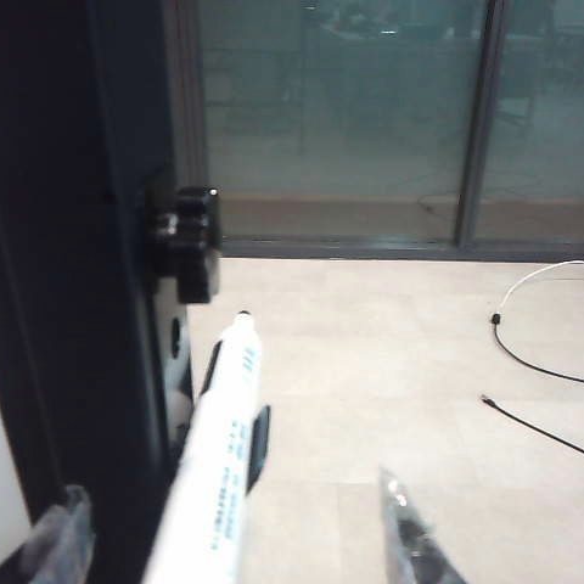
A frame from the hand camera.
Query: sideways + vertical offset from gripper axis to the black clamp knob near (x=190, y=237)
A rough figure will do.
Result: Left by 0.01 metres and up by 0.04 metres
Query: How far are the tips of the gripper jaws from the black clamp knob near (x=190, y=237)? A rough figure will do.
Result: 0.05 metres
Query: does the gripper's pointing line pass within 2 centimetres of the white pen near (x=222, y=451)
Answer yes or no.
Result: Yes
